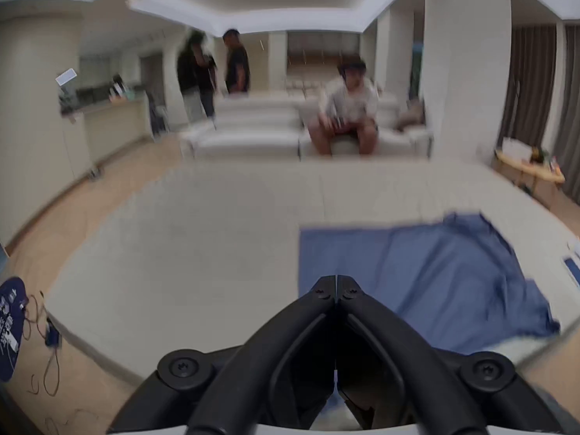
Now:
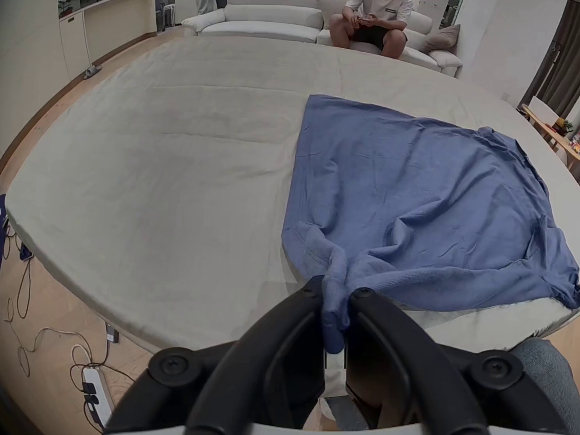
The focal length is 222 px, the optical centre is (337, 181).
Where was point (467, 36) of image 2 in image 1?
[431, 110]
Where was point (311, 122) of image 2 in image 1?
[305, 254]
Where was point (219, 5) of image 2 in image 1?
[207, 113]
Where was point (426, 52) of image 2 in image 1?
[399, 129]
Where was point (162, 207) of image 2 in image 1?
[214, 330]
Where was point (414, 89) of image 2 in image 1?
[385, 193]
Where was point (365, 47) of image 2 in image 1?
[343, 145]
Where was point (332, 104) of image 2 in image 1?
[319, 234]
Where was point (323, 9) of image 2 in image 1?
[301, 114]
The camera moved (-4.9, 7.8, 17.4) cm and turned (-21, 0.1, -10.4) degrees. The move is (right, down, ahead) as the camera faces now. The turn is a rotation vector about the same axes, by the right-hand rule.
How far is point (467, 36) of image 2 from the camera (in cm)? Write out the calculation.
Match in image 1: (431, 110)
Lens distortion: too large to triangulate
Depth by eye ~ 157.0 cm
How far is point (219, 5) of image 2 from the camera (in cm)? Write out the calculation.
Match in image 1: (207, 113)
Lens distortion: too large to triangulate
Depth by eye ~ 178.2 cm
